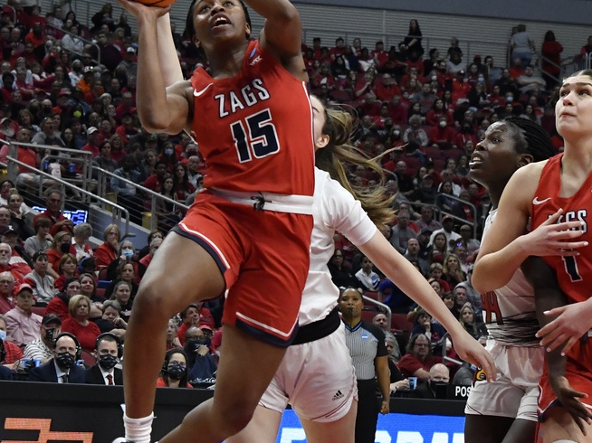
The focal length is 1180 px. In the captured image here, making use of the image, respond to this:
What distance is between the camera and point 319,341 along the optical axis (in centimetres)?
518

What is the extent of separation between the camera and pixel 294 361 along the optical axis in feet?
16.8

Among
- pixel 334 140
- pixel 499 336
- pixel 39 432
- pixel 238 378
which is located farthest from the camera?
pixel 39 432

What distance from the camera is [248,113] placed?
14.1 feet

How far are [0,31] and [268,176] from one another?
53.7 ft

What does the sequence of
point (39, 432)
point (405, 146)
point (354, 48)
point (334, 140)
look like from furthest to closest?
point (354, 48)
point (405, 146)
point (39, 432)
point (334, 140)

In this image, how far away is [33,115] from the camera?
1730cm

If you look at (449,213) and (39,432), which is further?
(449,213)

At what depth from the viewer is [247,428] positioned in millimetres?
4870

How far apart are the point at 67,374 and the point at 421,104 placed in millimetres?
15194

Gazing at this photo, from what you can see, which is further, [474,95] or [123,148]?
[474,95]

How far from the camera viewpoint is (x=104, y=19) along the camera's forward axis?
23084 millimetres

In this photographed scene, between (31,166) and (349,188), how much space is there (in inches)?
410

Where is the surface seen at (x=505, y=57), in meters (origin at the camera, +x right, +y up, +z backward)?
(5.08, 3.98, -28.78)

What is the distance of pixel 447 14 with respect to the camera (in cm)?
2874

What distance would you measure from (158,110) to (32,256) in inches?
382

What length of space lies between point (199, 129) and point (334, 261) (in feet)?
32.7

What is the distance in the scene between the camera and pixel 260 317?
164 inches

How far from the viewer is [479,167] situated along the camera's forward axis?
16.6ft

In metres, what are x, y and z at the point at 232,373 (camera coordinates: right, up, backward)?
(-0.22, -0.54, -4.15)

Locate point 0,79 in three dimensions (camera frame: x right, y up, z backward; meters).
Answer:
(-4.57, 2.20, -18.07)

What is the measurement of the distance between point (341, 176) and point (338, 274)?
18.0 feet
